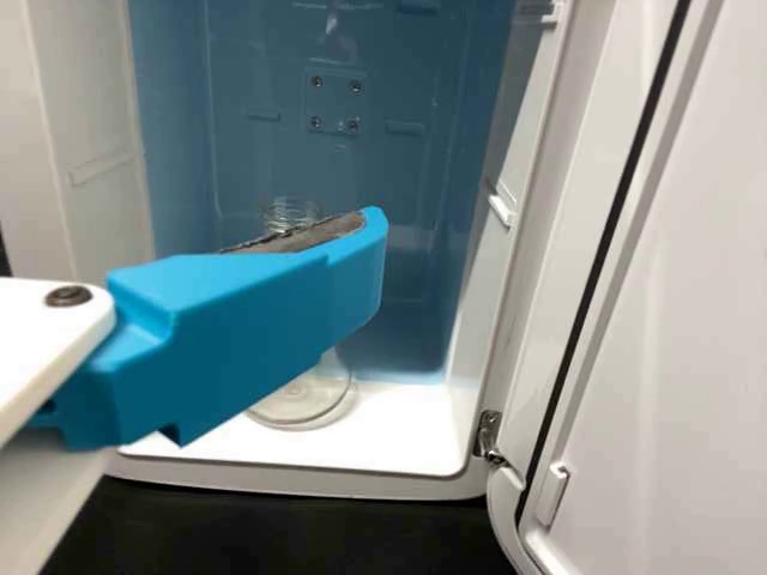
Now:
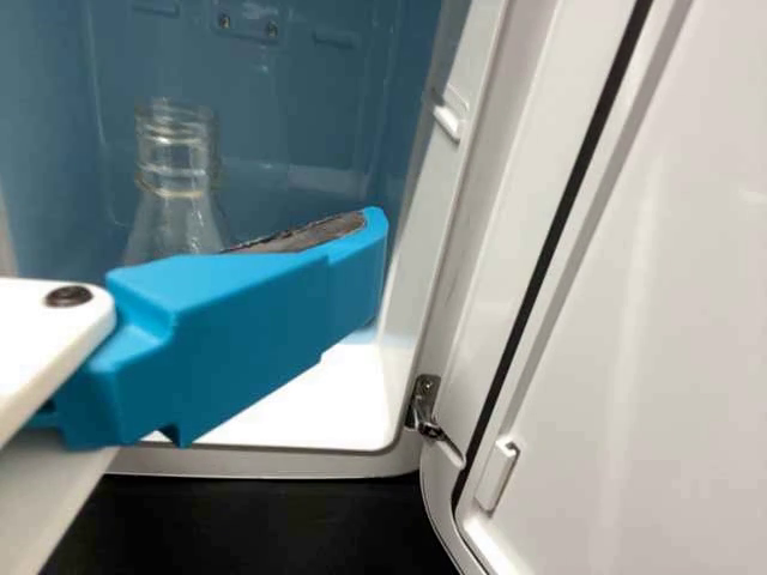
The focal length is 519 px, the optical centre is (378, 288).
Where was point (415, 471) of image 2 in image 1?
[483, 495]
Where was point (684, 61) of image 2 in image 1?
[673, 179]
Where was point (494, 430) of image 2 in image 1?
[548, 456]
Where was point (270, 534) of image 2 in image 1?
[362, 544]
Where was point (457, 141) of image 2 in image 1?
[508, 227]
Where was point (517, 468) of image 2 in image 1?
[568, 488]
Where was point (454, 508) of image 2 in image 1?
[518, 525]
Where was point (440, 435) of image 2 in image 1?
[503, 462]
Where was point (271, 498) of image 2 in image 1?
[361, 515]
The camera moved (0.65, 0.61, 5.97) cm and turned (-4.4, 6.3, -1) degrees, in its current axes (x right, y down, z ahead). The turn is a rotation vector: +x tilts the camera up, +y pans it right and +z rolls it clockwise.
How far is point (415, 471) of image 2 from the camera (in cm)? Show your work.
In image 1: (483, 495)
Lens distortion: small
With the camera's turn undone = (483, 495) rotated by (4.4, -6.3, 1) degrees = (420, 449)
Parallax in y = 449 - 471 = -22 px
Pixels from centre = 449 - 288 = 161 px
Depth = (focal length * move down - pixels from centre * move ahead) / parallax = (519 * 0.61 - 161 * 5.97) / (-22) = (316.59 - 961.17) / (-22) = -644.58 / (-22) = 29.3 cm
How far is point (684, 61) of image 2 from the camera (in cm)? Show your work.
In image 1: (673, 179)
Lens distortion: small
With the camera's turn undone = (673, 179) rotated by (4.4, -6.3, 1) degrees = (608, 148)
Parallax in y = 148 - 61 = 87 px
Pixels from centre = 148 - 288 = -140 px
Depth = (focal length * move down - pixels from centre * move ahead) / parallax = (519 * 0.61 - (-140) * 5.97) / 87 = (316.59 - (-835.8)) / 87 = 1152.39 / 87 = 13.2 cm
